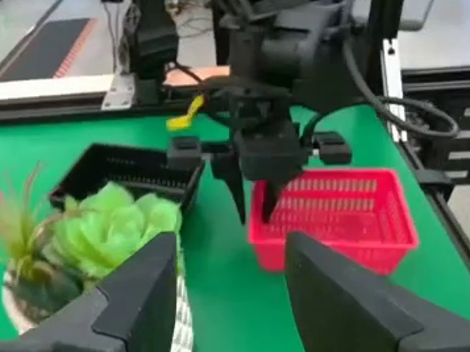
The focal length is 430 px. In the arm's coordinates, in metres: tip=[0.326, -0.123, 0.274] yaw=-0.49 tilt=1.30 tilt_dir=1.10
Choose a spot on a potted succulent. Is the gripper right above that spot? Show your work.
Potted succulent: at (95, 241)
Going straight down, the gripper lands: below the image
Error right in the image: about -0.083 m
Error up in the image: about 0.132 m
Image right, in the arm's axes = (cos(yaw), sin(yaw)) = (cos(-0.49), sin(-0.49)) = (0.882, -0.471)
Image up, in the arm's axes = (-sin(yaw), cos(yaw)) = (0.471, 0.882)
Move = error right * image right + error up * image up = -0.083 * (0.882, -0.471) + 0.132 * (0.471, 0.882) = (-0.011, 0.156) m
Goal = tip + move = (0.326, -0.123) + (-0.011, 0.156) = (0.315, 0.033) m
Length of the move = sqrt((-0.011)^2 + 0.156^2) = 0.156 m
Lined up (within 0.02 m)? 0.156 >= 0.02, so no
